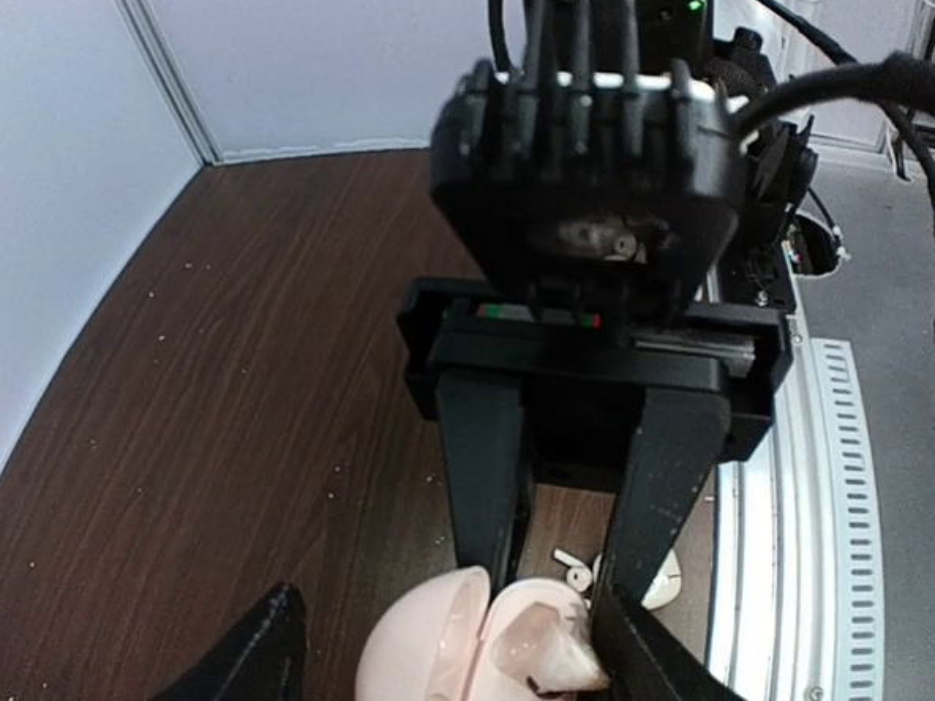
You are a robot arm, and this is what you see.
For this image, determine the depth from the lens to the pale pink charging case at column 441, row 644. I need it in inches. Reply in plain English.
The camera is separated from the pale pink charging case by 3.3 in.
